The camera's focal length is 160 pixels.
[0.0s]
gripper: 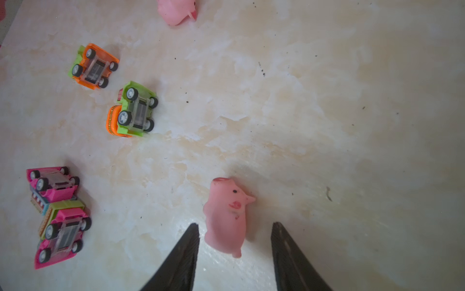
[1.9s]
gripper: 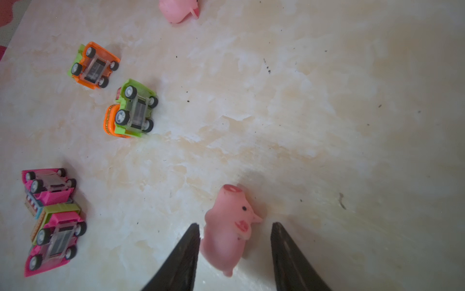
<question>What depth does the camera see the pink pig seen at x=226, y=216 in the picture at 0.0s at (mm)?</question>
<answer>It's about 107 mm away.</answer>
